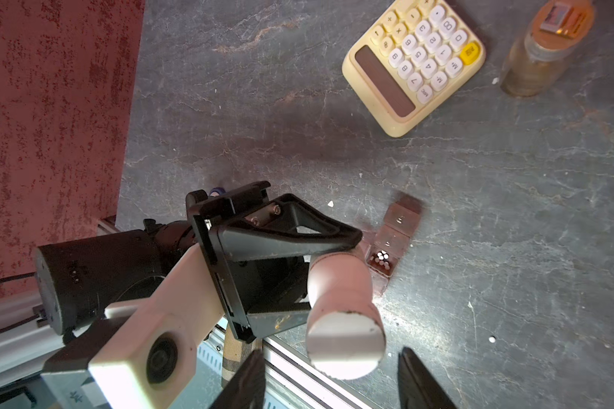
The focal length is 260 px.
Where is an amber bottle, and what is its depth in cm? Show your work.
Location: (542, 51)
Edges: (526, 31), (568, 58)
Span in the image = sqrt((568 - 526)^2 + (58 - 31)^2) = 50 px
Actual span: about 3.9 cm
Depth = focal length * actual span / span in the image = 260 * 3.9 / 50 = 20.3 cm
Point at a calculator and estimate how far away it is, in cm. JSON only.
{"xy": [412, 66], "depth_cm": 30.4}
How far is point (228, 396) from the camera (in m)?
0.07
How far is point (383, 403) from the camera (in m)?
0.37
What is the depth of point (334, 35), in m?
0.36
